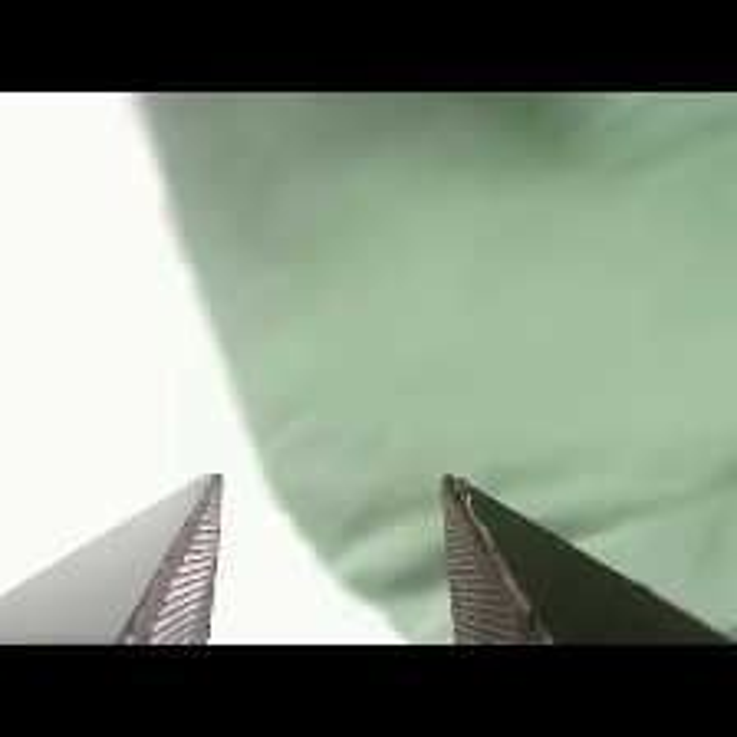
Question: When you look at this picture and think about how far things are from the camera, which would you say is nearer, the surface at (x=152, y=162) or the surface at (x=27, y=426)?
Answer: the surface at (x=152, y=162)

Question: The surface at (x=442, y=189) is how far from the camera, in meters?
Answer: 0.187 meters

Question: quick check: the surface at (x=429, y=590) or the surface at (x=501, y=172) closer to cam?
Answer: the surface at (x=501, y=172)

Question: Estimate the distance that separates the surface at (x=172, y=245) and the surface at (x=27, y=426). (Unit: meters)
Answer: 0.059 meters

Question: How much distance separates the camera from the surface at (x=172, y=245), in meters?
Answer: 0.174 meters

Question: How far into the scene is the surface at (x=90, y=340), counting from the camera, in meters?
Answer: 0.182 meters

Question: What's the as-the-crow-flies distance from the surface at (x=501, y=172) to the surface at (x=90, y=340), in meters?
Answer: 0.105 meters

